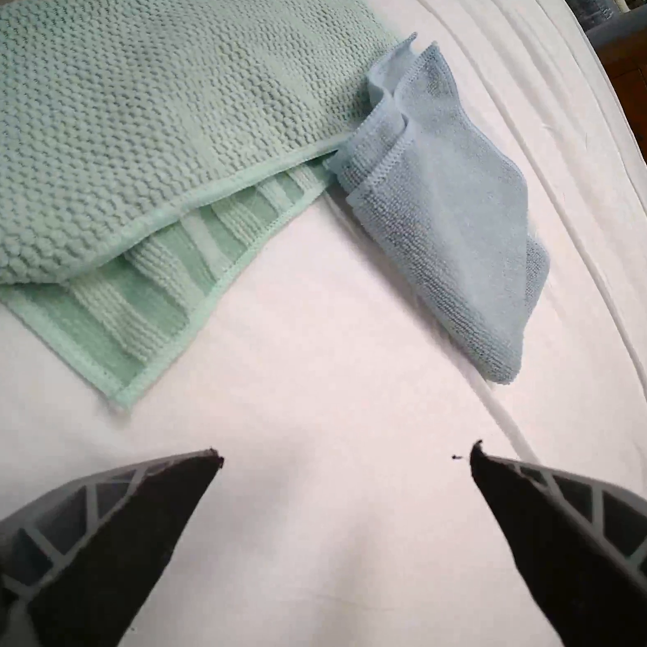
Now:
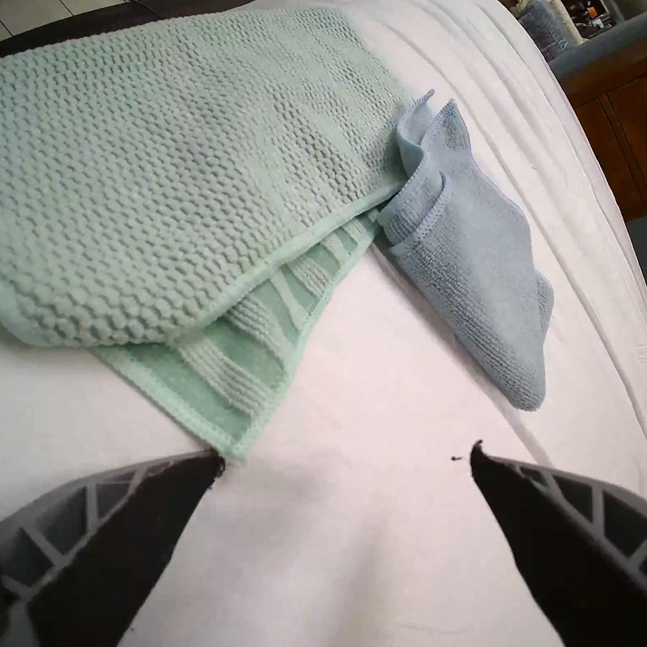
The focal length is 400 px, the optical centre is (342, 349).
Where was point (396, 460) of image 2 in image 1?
[324, 422]
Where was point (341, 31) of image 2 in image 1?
out of view
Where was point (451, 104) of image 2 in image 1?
[433, 46]
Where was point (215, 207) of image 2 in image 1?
[125, 148]
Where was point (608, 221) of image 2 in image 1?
[637, 194]
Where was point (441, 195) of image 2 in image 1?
[398, 140]
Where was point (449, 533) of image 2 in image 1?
[384, 503]
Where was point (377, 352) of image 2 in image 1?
[315, 308]
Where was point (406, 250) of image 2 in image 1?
[358, 200]
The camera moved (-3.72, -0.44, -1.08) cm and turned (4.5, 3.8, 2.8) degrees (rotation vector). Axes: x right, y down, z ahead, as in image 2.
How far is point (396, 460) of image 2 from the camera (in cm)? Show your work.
Match in image 1: (324, 422)
Lens distortion: small
Without the rotation = (324, 422) rotated by (-4.5, -3.8, -2.8) degrees = (301, 457)
Parallax in x = 301 - 396 = -95 px
Pixels from centre = 301 - 342 = -41 px
Depth = (focal length * move right - pixels from centre * move ahead) / parallax = (400 * (-3.72) - (-41) * (-1.08)) / (-95) = (-1488 - 44.28) / (-95) = -1532.28 / (-95) = 16.1 cm
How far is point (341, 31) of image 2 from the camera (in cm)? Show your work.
Match in image 1: out of view, so can't triangulate
Depth by eye ~ 24.3 cm
